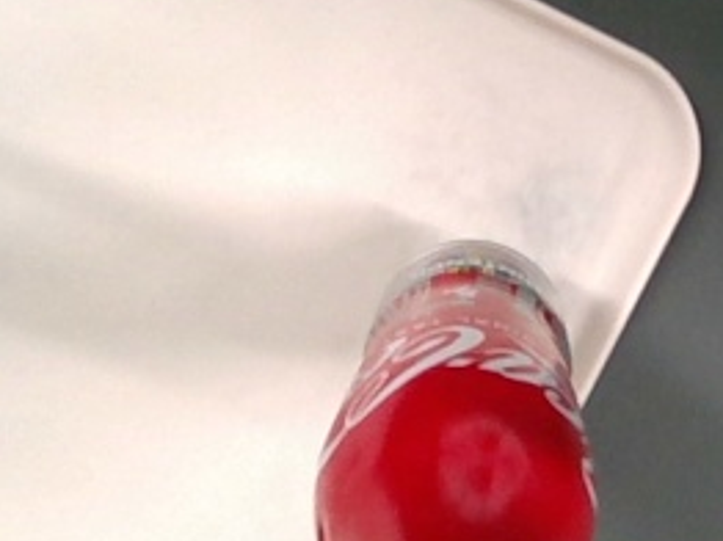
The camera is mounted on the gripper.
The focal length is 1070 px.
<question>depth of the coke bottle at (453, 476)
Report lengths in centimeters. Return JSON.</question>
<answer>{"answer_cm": 15.3}</answer>
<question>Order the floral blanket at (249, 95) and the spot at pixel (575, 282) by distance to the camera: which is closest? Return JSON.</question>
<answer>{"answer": null}</answer>
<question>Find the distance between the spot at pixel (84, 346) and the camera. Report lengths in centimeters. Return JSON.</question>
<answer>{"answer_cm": 36.7}</answer>
